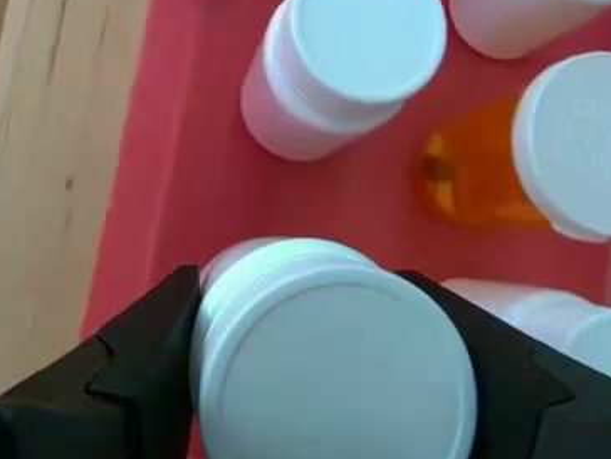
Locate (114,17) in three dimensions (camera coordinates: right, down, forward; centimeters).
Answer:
(-6.4, -7.1, 17.3)

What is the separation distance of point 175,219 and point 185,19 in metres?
0.068

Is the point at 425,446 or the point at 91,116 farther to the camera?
the point at 91,116

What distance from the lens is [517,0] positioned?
17.1cm

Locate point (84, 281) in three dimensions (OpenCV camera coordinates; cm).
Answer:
(-7.1, 1.7, 16.8)

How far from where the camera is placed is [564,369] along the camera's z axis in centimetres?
7.1

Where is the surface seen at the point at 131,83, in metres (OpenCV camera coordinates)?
(-0.058, -0.048, 0.174)

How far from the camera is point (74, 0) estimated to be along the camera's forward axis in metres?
0.170

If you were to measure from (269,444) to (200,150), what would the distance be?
128mm

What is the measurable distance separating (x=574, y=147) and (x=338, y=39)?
0.063 meters

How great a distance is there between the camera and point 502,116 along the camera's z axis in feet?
0.471

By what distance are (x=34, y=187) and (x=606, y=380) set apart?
6.25 inches

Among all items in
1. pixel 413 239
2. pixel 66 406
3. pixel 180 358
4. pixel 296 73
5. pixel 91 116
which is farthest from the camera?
pixel 413 239

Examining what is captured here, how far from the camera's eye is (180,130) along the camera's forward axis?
0.177 metres

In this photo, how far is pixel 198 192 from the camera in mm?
178

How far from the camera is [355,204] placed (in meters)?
0.192

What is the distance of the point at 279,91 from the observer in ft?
0.436

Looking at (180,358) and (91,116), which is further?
(91,116)

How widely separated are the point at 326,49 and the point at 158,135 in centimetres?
8.1

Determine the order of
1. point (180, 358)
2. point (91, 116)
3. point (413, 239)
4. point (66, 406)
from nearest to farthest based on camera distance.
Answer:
point (66, 406), point (180, 358), point (91, 116), point (413, 239)

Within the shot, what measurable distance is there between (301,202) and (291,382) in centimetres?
12.3

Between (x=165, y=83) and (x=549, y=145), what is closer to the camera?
(x=549, y=145)

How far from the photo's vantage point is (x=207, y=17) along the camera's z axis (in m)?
0.181
